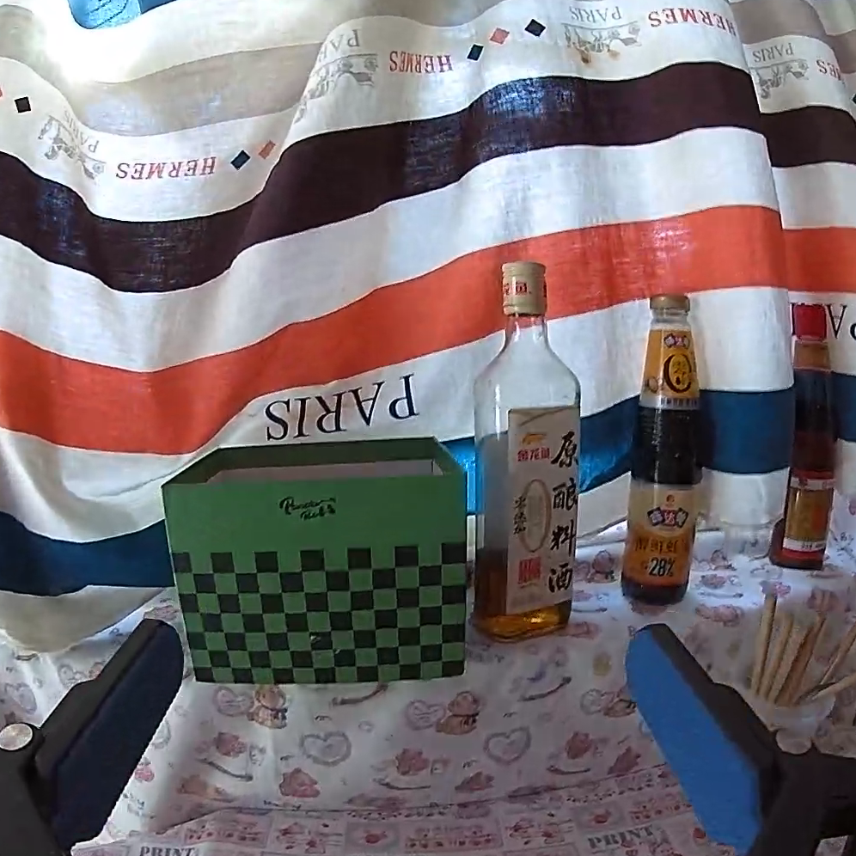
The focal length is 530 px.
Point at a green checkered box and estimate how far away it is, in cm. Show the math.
Position in the image: (318, 577)
Edge pixels: (172, 572), (468, 558)
Span in the image = sqrt((468 - 172)**2 + (572 - 558)**2) = 296 px
True span ~ 17.4 cm
Depth = focal length * true span / span in the image = 530 * 17.4 / 296 = 31.2 cm
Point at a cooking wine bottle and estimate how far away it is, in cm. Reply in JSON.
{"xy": [528, 466], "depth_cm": 32.8}
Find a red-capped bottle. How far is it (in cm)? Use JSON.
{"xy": [808, 457], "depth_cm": 38.5}
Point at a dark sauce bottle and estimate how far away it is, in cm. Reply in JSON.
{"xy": [666, 457], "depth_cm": 36.5}
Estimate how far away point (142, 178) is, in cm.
35.5
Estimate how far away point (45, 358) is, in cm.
30.9
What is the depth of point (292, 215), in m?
0.306
